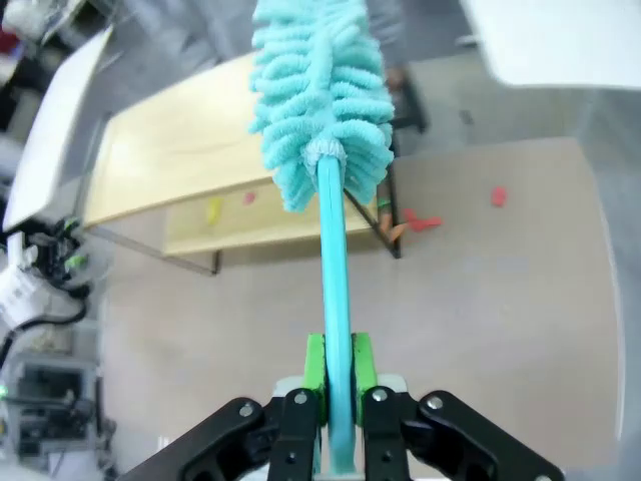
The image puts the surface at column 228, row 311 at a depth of 0.74 metres.
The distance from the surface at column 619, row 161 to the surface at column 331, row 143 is 1.75 metres.
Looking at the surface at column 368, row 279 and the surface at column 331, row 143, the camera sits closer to the surface at column 331, row 143.
